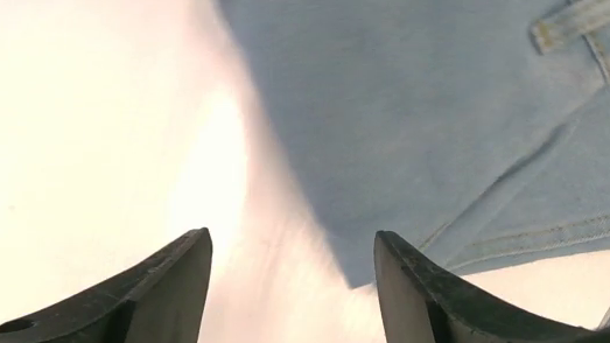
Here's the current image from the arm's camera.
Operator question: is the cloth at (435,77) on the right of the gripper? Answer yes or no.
yes
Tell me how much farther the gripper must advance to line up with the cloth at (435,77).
approximately 9.5 cm
